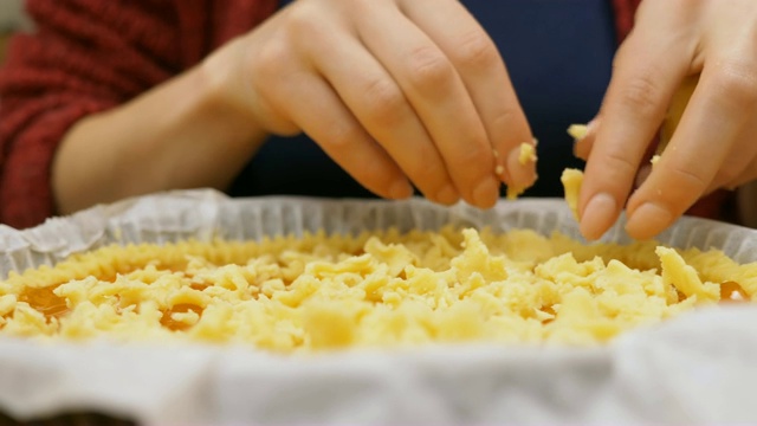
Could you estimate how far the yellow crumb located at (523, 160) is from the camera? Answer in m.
0.421 meters
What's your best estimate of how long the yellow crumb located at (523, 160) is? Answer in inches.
0.8 inches
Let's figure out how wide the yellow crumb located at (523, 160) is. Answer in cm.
1.1 centimeters
